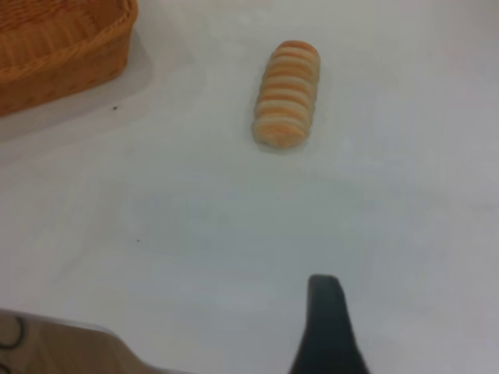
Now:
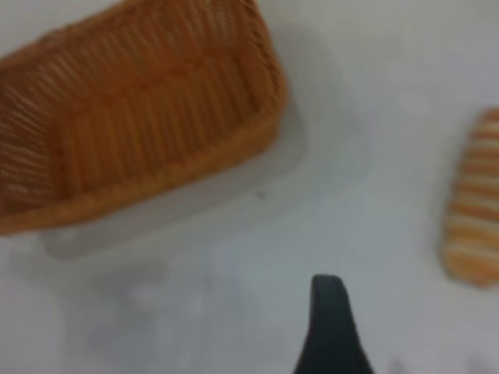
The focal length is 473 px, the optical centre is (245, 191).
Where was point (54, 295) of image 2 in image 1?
out of view
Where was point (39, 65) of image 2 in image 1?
out of view
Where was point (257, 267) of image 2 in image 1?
[115, 159]
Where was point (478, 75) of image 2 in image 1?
[274, 34]
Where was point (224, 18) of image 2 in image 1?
out of view
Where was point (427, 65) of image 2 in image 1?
[240, 26]
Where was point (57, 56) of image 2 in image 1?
out of view
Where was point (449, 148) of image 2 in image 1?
[257, 76]
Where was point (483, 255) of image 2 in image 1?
[281, 121]
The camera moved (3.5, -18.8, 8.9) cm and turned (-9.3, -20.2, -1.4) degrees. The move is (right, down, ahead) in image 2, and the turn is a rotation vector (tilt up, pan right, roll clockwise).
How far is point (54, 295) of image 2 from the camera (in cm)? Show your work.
In image 1: out of view, so can't triangulate
Depth ≈ 47.2 cm
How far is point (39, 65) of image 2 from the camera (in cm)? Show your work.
In image 1: out of view, so can't triangulate
Depth ≈ 46.0 cm
